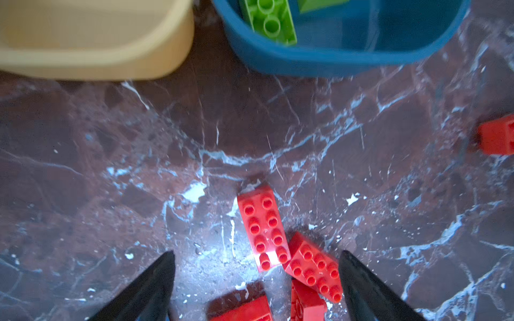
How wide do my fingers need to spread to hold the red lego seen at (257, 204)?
About 0.031 m.
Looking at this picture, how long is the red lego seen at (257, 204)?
About 0.066 m.
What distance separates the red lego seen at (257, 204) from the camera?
About 0.154 m.
